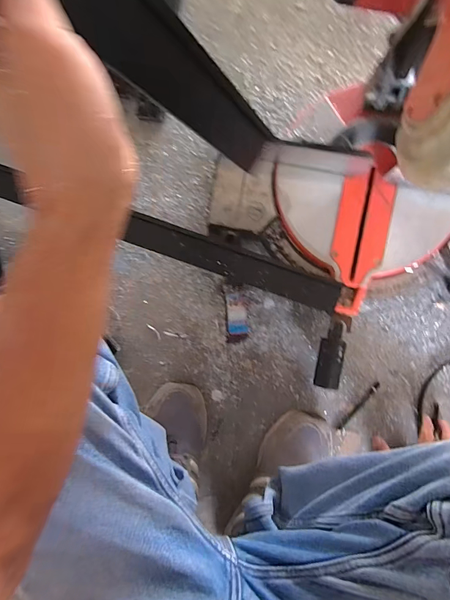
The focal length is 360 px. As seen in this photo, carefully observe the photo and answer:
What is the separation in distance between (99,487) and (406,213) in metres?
0.50

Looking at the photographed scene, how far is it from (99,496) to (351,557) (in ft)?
0.72

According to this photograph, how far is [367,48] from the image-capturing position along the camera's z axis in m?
0.57

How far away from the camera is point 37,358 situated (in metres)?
0.20

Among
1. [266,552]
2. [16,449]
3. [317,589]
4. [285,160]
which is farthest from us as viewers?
[285,160]

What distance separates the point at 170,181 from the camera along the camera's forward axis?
0.59m

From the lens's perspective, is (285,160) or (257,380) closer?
(285,160)

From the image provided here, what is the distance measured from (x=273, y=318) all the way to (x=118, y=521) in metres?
0.36

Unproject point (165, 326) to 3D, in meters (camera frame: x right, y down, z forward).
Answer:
(-0.097, 0.045, 0.596)

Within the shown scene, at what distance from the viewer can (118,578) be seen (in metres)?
0.31

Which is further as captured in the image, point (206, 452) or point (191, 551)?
point (206, 452)

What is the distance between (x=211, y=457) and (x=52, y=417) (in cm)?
42.4

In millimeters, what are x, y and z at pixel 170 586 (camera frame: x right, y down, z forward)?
(-49, 258, 315)

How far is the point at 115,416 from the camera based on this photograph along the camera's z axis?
0.31 meters

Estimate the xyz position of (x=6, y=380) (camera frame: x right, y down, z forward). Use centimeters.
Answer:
(-12.1, 4.5, 20.1)

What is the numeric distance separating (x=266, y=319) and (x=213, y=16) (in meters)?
0.49

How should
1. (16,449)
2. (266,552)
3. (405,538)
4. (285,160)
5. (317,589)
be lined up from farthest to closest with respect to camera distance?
(285,160) → (266,552) → (317,589) → (405,538) → (16,449)

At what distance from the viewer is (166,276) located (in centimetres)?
60.0

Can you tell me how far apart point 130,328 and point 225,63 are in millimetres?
450

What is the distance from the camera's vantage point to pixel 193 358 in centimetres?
59.3

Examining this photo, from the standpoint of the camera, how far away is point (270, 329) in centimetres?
58.5

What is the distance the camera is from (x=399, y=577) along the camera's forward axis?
0.26m

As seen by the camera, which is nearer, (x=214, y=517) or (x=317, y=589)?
(x=317, y=589)
